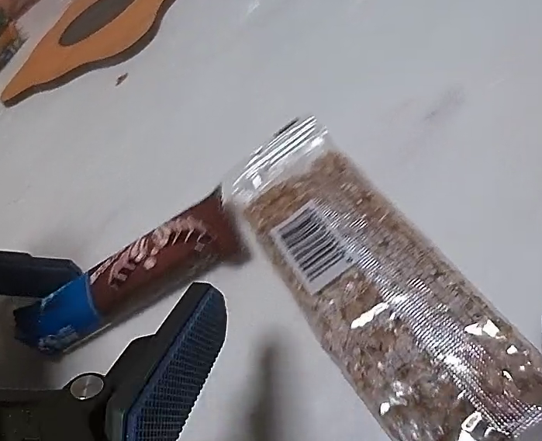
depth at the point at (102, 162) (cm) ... 25.2
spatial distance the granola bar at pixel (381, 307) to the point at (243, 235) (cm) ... 6.4
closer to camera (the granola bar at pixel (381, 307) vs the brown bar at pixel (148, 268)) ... granola bar
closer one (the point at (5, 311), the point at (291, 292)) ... point at (291, 292)
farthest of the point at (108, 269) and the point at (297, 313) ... point at (108, 269)
